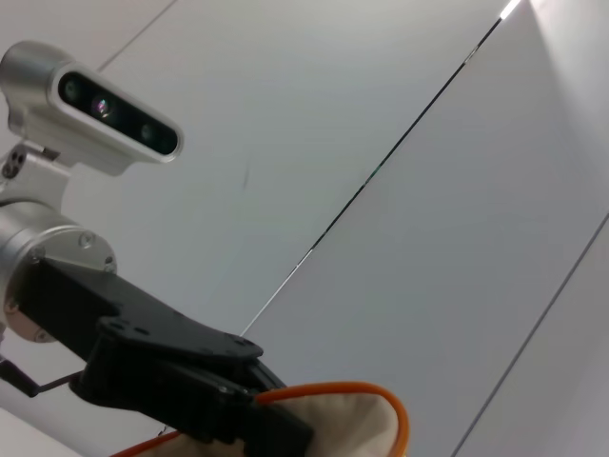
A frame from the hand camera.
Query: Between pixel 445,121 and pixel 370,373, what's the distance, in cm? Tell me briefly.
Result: About 45.6 centimetres apart.
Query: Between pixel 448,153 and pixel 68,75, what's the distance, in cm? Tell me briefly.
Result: About 69.8 centimetres apart.
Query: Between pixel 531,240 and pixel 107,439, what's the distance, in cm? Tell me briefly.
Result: About 62.4 centimetres apart.
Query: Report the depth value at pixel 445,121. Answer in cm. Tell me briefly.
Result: About 94.7 centimetres.
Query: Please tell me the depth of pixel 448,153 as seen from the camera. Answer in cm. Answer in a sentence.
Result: The camera is 88.8 centimetres from pixel 448,153.
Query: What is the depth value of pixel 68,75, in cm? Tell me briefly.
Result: Around 27.1 centimetres.
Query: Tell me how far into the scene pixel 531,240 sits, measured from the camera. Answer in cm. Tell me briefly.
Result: 69.2 centimetres.
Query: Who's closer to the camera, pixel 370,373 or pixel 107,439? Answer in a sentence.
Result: Pixel 370,373 is the nearer one.
